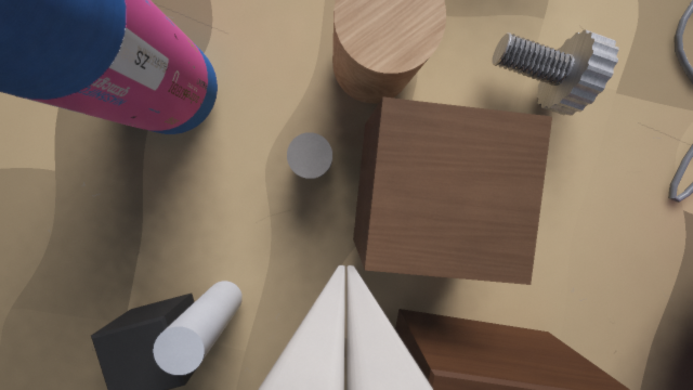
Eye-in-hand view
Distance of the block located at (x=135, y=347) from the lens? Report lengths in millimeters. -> The distance from the camera to the block located at (x=135, y=347) is 155 millimeters.
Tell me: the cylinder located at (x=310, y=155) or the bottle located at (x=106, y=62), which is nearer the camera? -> Between the cylinder located at (x=310, y=155) and the bottle located at (x=106, y=62), the one more in the foreground is the bottle.
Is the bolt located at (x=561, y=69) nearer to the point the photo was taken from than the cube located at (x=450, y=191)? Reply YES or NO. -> NO
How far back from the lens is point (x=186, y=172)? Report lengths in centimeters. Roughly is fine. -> Point (x=186, y=172) appears at a camera distance of 18 centimeters.
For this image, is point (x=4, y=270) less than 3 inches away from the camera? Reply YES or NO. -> NO
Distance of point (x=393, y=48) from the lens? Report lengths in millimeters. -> The z-distance from the camera to point (x=393, y=48) is 133 millimeters.
